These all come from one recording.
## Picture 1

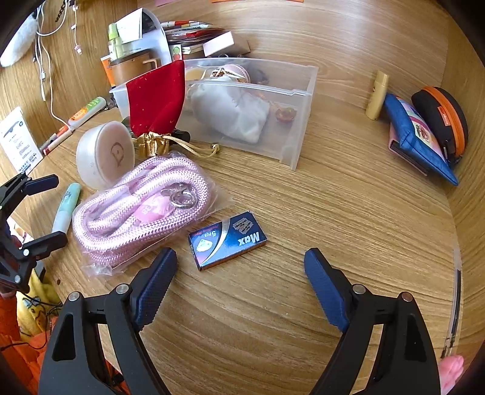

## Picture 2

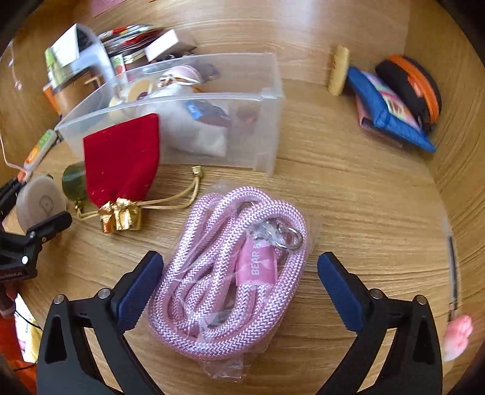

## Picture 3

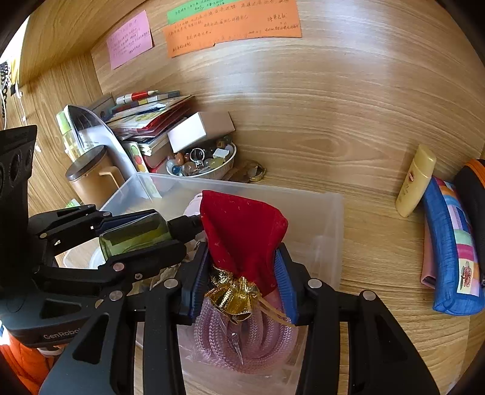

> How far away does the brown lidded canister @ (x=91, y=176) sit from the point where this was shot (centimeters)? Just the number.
22.2
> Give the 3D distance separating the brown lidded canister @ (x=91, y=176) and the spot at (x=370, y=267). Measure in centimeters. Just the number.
39.8
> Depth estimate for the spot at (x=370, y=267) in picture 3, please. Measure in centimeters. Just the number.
16.2
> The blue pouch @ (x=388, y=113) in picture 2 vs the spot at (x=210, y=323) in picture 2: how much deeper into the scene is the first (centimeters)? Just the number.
7.1
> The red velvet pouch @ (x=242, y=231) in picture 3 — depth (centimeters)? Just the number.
11.8
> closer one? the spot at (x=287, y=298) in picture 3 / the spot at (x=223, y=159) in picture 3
spot at (x=287, y=298) in picture 3
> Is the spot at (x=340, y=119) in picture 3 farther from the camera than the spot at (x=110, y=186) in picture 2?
Yes
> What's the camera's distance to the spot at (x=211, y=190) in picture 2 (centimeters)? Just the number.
15.9
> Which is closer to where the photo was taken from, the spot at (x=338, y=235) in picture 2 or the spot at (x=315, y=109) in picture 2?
spot at (x=338, y=235) in picture 2
